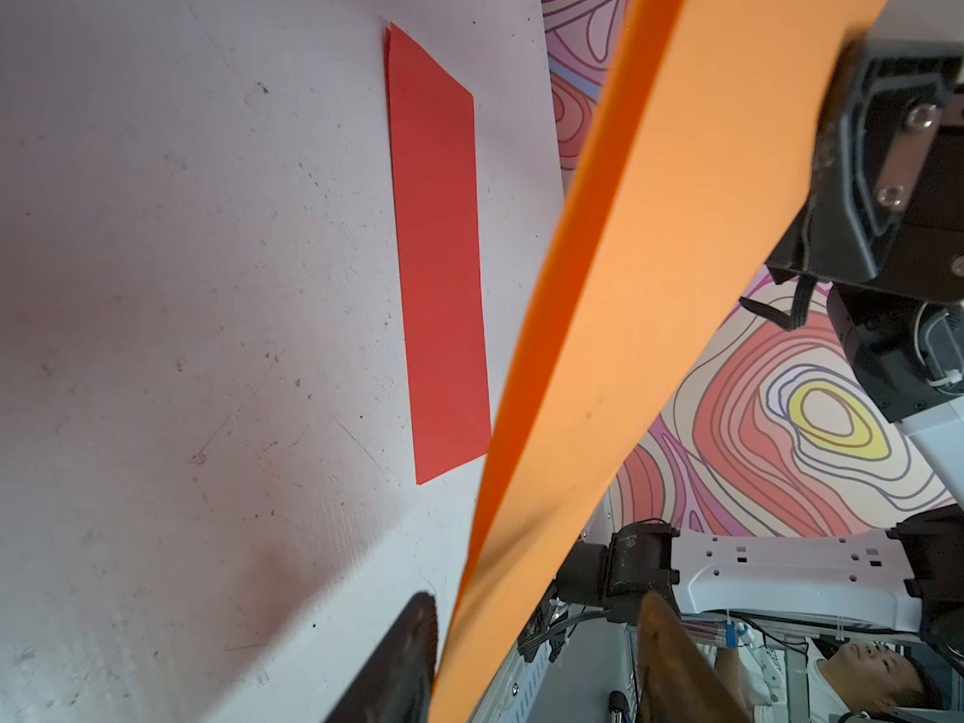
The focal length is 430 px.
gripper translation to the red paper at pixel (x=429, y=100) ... 3.2 inches to the left, 4.4 inches up, 13.0 inches forward
